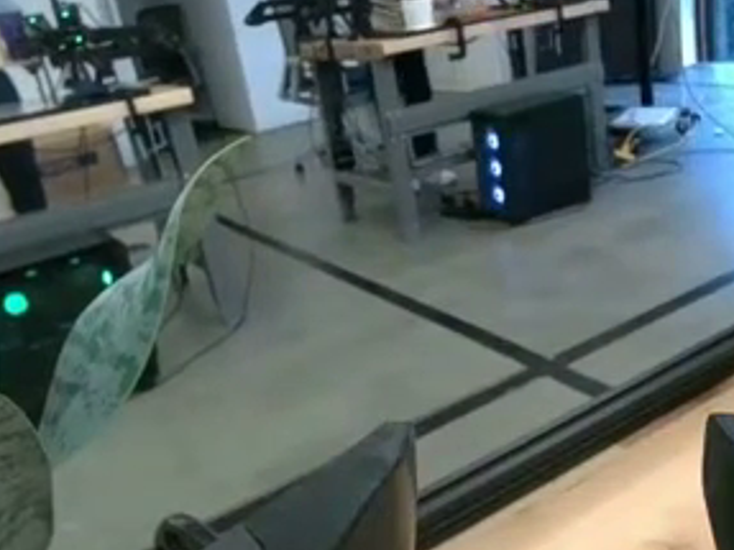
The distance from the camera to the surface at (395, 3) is 349 cm.
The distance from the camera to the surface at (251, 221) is 435 cm.
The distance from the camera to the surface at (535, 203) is 361 cm.
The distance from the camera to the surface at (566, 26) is 399 cm.
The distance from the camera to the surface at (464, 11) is 355 cm.
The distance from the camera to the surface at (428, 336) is 266 cm.
